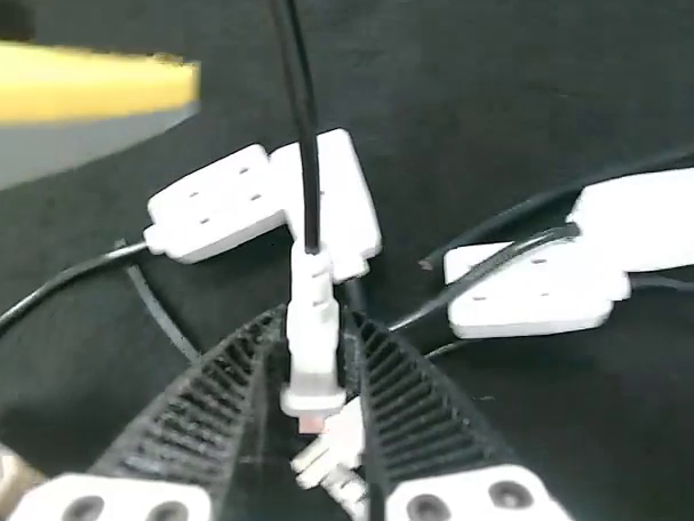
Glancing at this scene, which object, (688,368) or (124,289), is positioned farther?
(124,289)

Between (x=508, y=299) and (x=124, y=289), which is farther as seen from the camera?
(x=124, y=289)

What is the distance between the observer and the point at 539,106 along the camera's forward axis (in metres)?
0.20

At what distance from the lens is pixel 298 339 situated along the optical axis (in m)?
0.13

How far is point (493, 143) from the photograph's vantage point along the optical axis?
20.3 centimetres

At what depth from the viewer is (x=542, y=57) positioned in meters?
0.21

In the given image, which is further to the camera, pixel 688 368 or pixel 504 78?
pixel 504 78

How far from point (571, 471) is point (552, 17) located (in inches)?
6.92

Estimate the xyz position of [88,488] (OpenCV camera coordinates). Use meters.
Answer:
(-0.038, 0.034, 0.077)

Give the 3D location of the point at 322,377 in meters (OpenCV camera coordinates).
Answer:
(-0.006, 0.029, 0.129)

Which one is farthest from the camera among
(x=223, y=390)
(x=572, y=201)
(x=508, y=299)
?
(x=572, y=201)

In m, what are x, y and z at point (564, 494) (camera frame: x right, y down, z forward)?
(0.075, 0.081, 0.176)

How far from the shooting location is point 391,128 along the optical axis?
20.9 cm

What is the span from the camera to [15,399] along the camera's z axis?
8.06 inches

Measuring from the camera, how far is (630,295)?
0.19 m

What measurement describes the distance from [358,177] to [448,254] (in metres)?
0.04

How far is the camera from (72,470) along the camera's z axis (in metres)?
0.20

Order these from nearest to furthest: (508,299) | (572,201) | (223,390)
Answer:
(223,390) → (508,299) → (572,201)

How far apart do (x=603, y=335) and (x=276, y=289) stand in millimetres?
122

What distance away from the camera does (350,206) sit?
0.602ft

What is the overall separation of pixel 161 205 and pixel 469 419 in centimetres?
15.0

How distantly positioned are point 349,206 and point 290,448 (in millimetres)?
88

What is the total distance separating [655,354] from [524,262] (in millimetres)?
61
